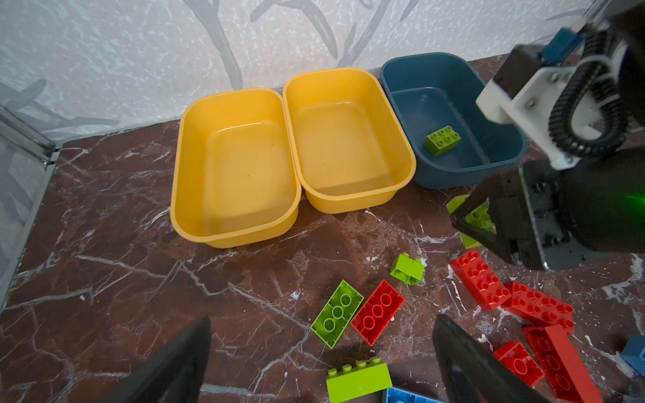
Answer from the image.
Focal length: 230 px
Which one is closer to the lens, the spot at column 369, row 80 or the spot at column 571, row 323, in this image? spot at column 571, row 323
Quick one: depth of the spot at column 255, row 162, in mm? A rough figure will do. Number only. 387
How much distance lies between the spot at column 172, row 347 and the spot at column 468, row 171, point to point, in mm? A rough figure will do. Number only. 343
